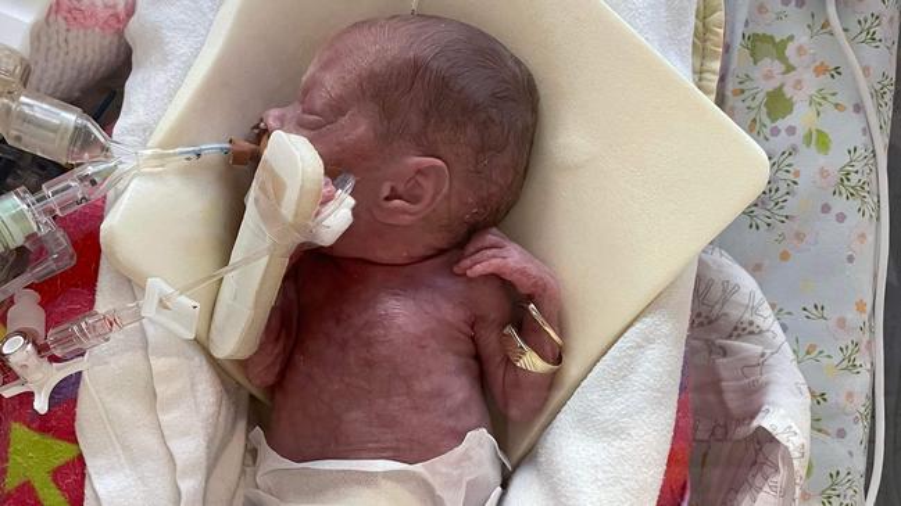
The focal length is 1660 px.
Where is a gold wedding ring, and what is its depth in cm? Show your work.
Pixel: (526, 351)
Endpoints: (526, 305), (537, 373)
Size in pixels = √((537 - 526)² + (373 - 305)²) = 69 px
Physical size ≈ 2.0 cm
Depth = focal length × physical size / size in pixels = 1660 × 2.0 / 69 = 48.1 cm
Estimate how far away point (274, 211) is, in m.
0.44
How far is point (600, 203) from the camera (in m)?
0.49
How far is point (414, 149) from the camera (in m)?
0.47
